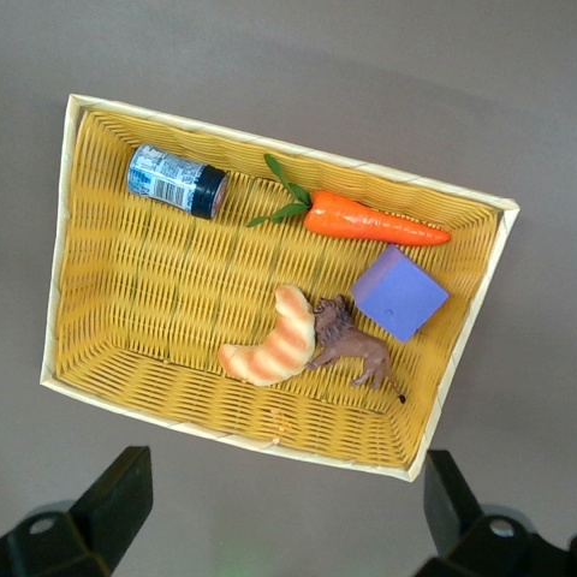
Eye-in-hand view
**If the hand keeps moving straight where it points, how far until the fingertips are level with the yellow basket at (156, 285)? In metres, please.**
0.327 m

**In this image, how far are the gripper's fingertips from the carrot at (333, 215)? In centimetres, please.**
29.3 cm

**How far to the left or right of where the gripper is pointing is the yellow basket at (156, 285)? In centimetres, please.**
left by 16.0 cm

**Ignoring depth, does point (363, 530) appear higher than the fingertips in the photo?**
no

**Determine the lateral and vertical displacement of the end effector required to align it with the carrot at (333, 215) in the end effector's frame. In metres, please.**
right by 0.022 m / up by 0.097 m

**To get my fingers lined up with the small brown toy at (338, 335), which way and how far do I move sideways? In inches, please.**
right by 1.1 in

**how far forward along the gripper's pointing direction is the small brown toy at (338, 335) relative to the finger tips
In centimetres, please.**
29.8 cm

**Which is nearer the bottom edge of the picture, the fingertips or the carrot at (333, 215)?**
the fingertips

